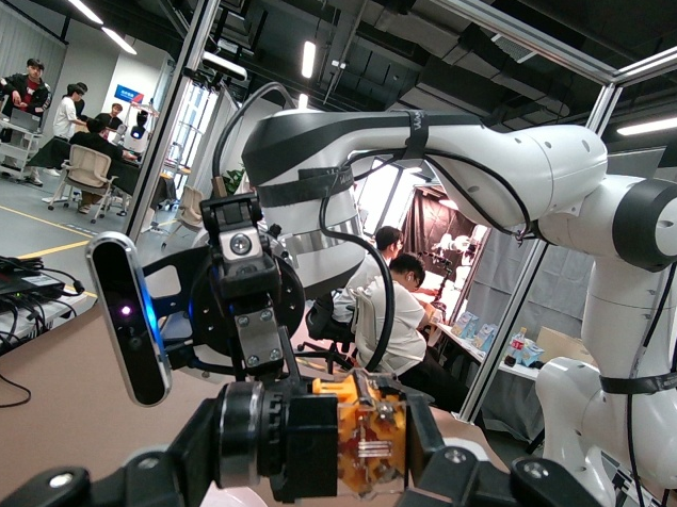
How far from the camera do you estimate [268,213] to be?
399mm

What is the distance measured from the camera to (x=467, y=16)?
1179 mm

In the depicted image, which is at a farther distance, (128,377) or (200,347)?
(200,347)

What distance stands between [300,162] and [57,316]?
95.4cm

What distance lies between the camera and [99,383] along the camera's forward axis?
82.5 cm

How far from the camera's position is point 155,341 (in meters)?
0.222

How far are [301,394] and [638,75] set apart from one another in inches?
57.66

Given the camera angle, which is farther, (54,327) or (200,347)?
(54,327)

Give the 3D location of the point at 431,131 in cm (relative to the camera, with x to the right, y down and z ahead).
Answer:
(9.5, -12.5, 42.4)

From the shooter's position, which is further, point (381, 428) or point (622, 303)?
point (622, 303)

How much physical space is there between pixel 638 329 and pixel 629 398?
0.099 meters

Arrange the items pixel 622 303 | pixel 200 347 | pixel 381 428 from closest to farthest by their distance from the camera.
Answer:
pixel 381 428 < pixel 200 347 < pixel 622 303

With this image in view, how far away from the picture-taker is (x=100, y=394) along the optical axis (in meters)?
0.793

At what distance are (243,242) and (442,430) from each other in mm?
1184

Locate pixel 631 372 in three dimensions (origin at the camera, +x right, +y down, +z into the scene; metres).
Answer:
(0.403, 0.164, 0.558)

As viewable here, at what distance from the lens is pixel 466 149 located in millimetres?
435

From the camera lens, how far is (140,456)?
0.112 meters

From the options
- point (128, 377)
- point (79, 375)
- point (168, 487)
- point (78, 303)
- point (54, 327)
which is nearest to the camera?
point (168, 487)

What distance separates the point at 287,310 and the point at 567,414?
24.73 inches

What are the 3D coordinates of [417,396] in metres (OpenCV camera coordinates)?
(0.029, 0.052, 0.150)

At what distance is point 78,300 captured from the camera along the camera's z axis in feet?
3.664

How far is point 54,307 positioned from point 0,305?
126 millimetres

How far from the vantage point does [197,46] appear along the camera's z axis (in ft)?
3.639
